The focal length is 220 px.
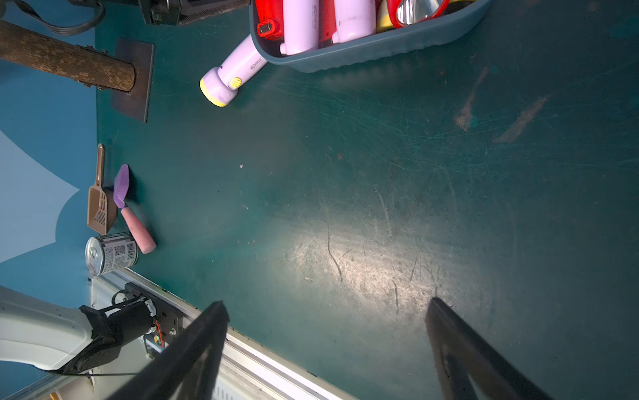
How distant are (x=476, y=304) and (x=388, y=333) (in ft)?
0.330

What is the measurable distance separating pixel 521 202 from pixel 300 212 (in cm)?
23.9

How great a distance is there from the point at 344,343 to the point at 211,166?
329mm

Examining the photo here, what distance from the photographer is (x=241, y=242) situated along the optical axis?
1.196 ft

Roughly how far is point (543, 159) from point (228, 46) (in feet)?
1.384

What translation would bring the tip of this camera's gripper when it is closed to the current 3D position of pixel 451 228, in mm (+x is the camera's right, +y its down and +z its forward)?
(139, -16, 139)

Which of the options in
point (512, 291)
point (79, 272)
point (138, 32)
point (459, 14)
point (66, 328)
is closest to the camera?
point (459, 14)

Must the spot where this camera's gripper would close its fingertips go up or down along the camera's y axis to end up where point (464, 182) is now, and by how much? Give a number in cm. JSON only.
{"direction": "up", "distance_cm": 6.1}

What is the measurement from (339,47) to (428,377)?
338 millimetres

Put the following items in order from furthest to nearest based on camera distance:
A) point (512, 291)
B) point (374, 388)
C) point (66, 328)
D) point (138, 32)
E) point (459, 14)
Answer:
point (138, 32) → point (66, 328) → point (374, 388) → point (512, 291) → point (459, 14)

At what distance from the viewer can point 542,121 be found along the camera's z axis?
0.199m

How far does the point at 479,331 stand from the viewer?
0.749 ft

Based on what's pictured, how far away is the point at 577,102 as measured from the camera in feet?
0.617

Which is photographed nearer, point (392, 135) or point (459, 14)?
point (459, 14)

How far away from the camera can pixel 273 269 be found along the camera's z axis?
1.111ft

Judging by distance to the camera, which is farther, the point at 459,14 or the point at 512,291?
the point at 512,291

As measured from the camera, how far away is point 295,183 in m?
0.315

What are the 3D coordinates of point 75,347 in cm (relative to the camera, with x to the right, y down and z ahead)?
(-38.0, 22.6, 35.1)

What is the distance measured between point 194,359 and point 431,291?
0.243 m

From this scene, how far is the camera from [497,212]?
0.710 ft

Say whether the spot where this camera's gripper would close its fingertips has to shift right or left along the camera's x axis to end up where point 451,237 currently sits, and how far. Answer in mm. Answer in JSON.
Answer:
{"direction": "right", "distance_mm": 139}

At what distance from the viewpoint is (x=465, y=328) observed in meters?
0.076

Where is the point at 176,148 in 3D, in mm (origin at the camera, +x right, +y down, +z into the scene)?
(-268, -78, 424)

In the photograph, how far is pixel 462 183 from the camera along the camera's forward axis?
0.747 feet

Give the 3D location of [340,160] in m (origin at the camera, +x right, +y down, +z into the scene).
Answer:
(0.029, -0.039, 0.283)

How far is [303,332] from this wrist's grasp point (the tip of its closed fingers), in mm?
265

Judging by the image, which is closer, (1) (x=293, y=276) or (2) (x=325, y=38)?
(2) (x=325, y=38)
